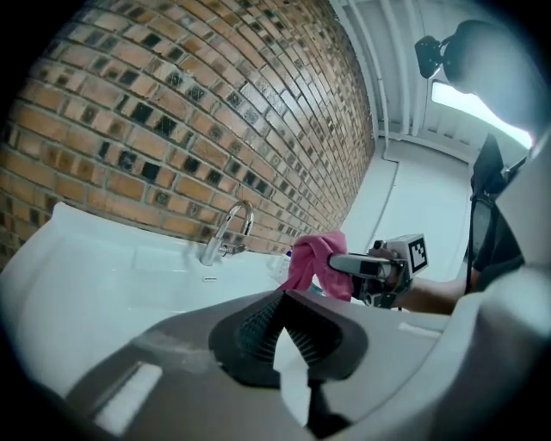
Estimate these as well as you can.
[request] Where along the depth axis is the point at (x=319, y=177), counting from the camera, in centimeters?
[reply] 76.6 centimeters.
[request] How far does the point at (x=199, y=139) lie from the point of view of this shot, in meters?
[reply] 0.301 meters.
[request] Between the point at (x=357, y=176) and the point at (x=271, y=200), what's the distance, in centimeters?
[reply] 115.9 centimeters.
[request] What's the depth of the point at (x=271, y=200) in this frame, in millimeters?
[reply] 587 millimeters.
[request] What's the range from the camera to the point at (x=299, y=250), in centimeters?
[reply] 23.5 centimeters.
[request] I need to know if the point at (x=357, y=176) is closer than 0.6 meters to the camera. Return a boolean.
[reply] False
